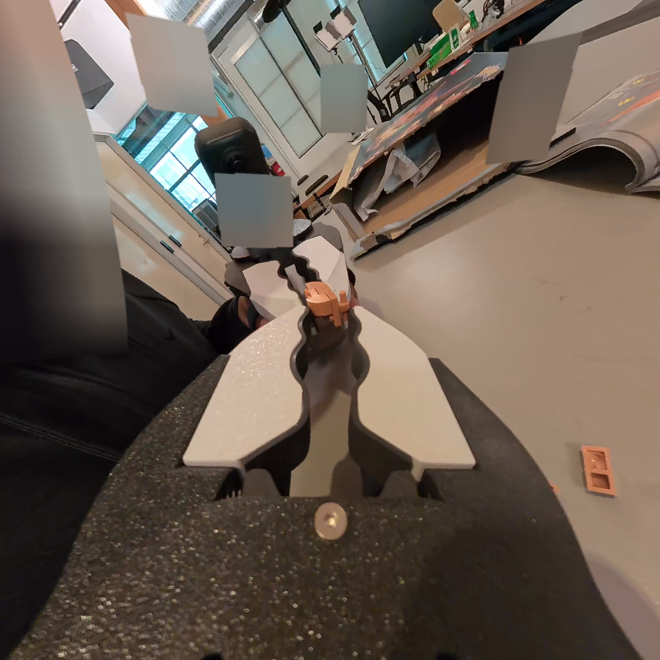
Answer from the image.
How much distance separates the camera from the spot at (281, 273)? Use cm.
about 19.2 centimetres
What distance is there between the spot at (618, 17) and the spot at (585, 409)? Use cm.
about 61.7 centimetres
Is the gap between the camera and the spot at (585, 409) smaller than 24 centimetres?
yes
